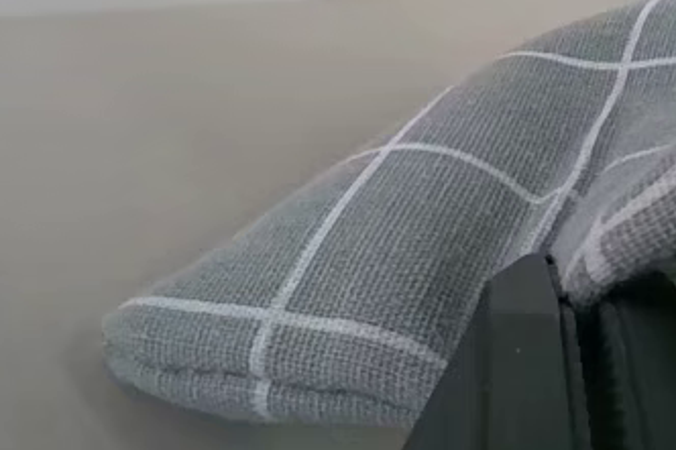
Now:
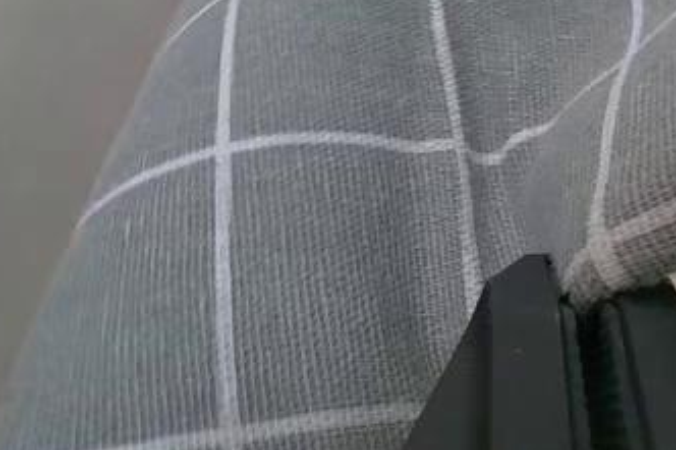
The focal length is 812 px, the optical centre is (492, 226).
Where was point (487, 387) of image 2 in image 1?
on the gripper
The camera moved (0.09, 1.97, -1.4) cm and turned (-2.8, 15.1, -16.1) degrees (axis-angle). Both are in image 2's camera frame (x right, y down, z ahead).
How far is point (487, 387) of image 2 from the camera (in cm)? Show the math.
Same point in image 1: it moves with the camera, so can't triangulate
Depth by eye: about 6.8 cm
